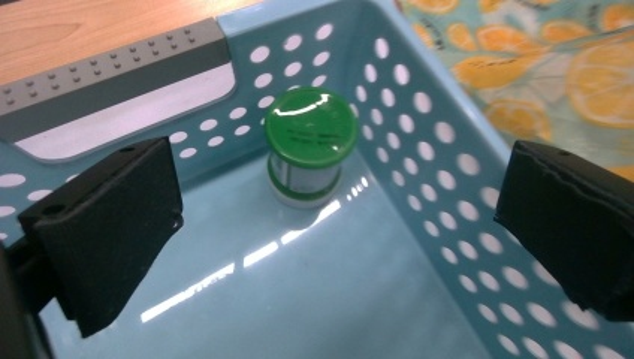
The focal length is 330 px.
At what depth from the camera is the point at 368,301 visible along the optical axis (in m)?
0.164

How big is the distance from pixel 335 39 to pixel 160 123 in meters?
0.084

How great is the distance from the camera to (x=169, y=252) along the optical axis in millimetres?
164

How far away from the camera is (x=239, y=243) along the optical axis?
168mm

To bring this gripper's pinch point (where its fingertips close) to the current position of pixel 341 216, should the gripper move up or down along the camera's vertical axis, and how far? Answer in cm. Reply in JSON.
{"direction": "down", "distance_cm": 2.5}

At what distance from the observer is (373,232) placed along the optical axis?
17.7 cm

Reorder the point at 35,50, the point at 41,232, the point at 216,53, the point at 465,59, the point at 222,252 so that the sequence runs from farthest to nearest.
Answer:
the point at 35,50 > the point at 465,59 > the point at 222,252 > the point at 216,53 > the point at 41,232

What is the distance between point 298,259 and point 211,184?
62 mm

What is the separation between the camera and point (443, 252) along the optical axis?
0.159m

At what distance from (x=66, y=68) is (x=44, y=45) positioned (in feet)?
0.577

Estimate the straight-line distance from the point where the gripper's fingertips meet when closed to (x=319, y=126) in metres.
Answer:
0.033

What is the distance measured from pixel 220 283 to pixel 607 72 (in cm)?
20.2

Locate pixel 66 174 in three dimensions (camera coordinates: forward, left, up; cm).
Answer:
(13.2, 10.3, 0.2)

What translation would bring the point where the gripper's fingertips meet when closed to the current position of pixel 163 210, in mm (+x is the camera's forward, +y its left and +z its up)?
(-28, 43, -12)

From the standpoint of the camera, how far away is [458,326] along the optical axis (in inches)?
6.44

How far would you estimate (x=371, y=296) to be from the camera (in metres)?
0.165

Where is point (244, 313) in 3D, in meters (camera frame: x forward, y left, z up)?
(0.157, 0.035, -0.065)

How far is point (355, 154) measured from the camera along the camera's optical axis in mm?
192

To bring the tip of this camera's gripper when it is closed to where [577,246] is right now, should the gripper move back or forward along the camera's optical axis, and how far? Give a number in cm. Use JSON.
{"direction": "back", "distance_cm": 4.3}

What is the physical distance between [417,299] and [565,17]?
0.250 m

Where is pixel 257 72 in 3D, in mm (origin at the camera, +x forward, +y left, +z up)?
(138, 25, 46)

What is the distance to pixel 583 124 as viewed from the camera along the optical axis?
142 mm

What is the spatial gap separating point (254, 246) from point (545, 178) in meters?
0.132

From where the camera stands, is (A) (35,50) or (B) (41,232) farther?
(A) (35,50)

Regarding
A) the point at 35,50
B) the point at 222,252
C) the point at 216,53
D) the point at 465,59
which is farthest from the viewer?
the point at 35,50

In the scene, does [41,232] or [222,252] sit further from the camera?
[222,252]

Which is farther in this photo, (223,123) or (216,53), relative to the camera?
(223,123)
